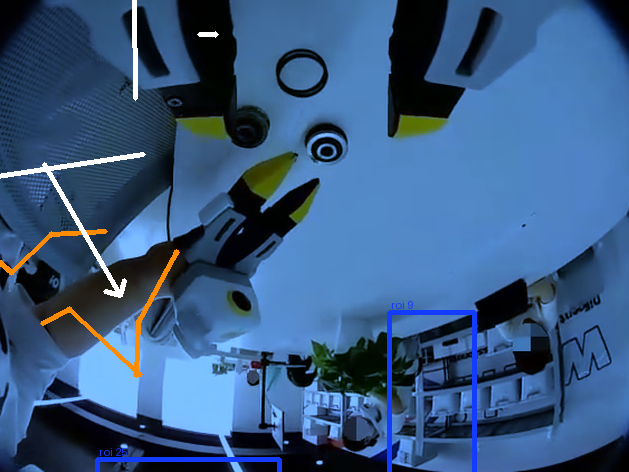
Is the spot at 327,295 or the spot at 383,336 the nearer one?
I'd say the spot at 327,295.
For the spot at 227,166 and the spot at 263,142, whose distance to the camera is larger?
The more distant is the spot at 227,166.
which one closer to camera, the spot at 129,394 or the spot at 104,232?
The spot at 104,232, it seems.
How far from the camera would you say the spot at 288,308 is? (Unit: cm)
Close to 70.6 cm.
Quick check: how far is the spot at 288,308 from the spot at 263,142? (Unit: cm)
It's about 58.1 cm.
